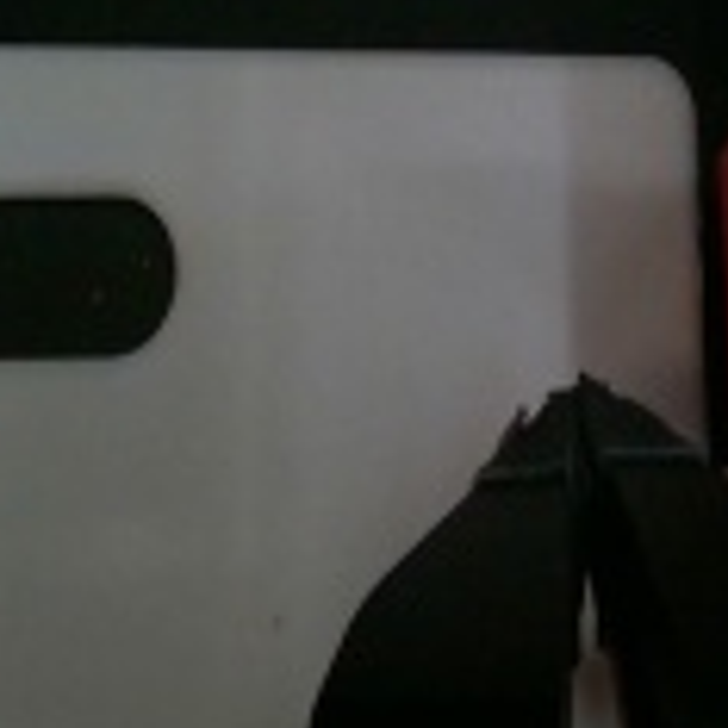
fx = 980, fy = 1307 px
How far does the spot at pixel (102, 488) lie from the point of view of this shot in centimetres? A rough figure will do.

About 18 centimetres from the camera.

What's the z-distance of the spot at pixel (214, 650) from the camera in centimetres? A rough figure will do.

The spot at pixel (214, 650) sits about 18 centimetres away.

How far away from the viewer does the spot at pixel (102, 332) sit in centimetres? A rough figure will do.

18 centimetres from the camera.

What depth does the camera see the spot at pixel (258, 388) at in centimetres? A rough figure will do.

Estimated at 18 centimetres.

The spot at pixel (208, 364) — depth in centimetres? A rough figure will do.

I'd say 18 centimetres.

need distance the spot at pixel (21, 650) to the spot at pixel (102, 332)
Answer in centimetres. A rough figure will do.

Roughly 4 centimetres.

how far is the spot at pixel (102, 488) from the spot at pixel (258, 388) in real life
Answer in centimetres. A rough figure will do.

The distance is about 3 centimetres.

